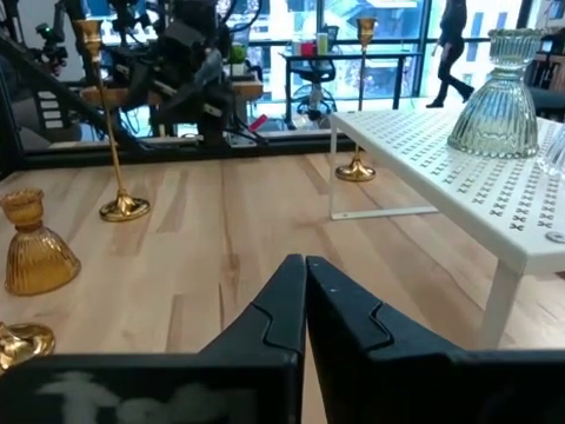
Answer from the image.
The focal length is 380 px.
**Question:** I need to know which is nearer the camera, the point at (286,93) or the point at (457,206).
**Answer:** the point at (457,206)

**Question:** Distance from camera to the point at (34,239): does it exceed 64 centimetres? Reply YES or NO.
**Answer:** NO

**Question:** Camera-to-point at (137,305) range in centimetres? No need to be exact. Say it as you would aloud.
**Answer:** thirty-five centimetres

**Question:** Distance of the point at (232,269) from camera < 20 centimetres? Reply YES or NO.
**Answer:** NO

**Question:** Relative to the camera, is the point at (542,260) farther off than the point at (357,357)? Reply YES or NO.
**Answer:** YES

